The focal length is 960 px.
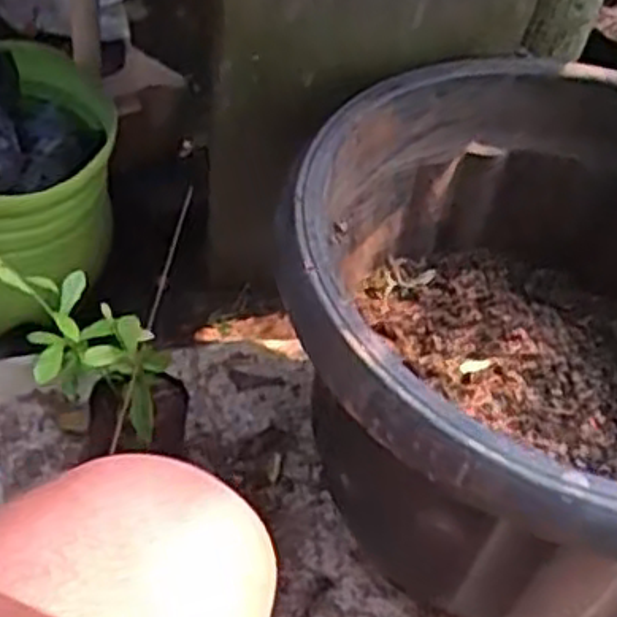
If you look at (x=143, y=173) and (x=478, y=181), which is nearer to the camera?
(x=478, y=181)

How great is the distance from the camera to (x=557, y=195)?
3.175 feet

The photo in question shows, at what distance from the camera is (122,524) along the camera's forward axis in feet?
1.469

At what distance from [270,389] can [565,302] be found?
1.057ft

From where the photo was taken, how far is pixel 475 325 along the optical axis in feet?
2.940

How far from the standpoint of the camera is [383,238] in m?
0.949

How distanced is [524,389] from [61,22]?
3.049 feet

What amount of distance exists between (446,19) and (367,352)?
415mm

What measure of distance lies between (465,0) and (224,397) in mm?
477

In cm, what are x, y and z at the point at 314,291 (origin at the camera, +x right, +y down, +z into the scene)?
(0.4, -1.2, 66.0)

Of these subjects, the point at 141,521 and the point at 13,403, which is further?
the point at 13,403

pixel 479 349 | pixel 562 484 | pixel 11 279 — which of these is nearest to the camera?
pixel 562 484

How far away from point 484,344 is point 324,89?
1.037 ft

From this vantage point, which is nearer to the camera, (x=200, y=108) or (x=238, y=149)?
(x=238, y=149)

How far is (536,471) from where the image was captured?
0.591 meters

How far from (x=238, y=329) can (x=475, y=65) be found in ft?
1.344

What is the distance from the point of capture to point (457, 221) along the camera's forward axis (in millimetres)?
993

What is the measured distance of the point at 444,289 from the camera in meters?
0.962

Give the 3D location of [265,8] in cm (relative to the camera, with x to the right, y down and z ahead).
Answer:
(-4.2, -29.9, 94.0)

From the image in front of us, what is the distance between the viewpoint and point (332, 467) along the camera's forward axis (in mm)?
856

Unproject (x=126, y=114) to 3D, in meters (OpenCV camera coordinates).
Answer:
(-0.237, -0.252, 1.221)

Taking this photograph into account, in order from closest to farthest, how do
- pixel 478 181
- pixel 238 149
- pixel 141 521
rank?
pixel 141 521, pixel 478 181, pixel 238 149

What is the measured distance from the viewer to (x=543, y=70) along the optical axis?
913 millimetres
